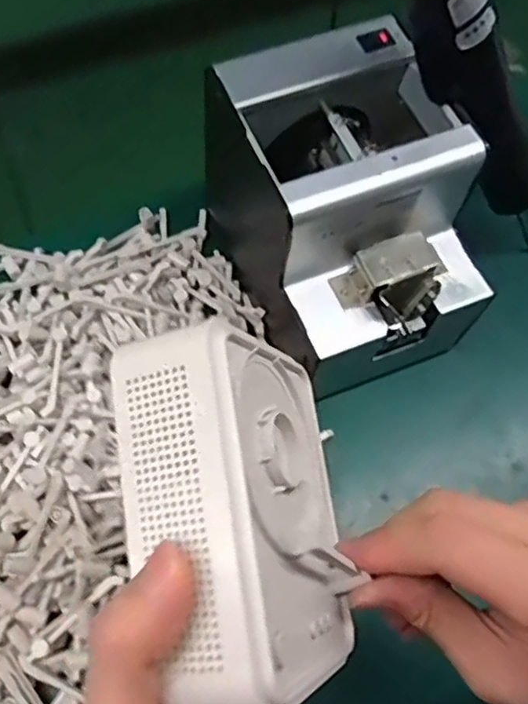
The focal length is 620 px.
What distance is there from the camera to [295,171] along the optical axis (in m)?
0.437

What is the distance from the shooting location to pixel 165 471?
0.195 m

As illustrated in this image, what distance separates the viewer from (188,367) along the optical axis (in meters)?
0.199

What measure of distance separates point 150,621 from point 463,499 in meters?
0.127

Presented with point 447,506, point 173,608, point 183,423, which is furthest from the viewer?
point 447,506

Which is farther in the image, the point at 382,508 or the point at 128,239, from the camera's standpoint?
the point at 128,239

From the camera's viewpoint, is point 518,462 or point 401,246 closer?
point 401,246

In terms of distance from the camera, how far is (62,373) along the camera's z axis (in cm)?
41.4

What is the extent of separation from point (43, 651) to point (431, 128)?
15.17 inches

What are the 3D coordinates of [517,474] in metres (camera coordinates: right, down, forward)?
(0.174, 0.086, 0.440)

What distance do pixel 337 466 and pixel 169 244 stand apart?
21.3 cm

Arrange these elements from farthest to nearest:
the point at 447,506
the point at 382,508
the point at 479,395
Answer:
the point at 479,395 → the point at 382,508 → the point at 447,506

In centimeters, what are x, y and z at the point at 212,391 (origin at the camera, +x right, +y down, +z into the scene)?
(-1.6, 1.3, 19.4)

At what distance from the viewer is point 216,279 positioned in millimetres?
472

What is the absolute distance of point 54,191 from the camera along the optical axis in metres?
0.516

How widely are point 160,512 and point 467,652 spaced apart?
0.423 ft

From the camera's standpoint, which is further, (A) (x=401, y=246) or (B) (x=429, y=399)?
(B) (x=429, y=399)

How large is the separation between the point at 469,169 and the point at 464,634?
10.16 inches

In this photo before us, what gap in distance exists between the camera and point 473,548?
212 millimetres

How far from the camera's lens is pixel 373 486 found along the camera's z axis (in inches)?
16.78

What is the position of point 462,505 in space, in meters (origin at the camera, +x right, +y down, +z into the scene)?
(0.073, 0.057, 0.233)

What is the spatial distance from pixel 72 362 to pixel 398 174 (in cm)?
23.8

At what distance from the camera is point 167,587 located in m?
0.175
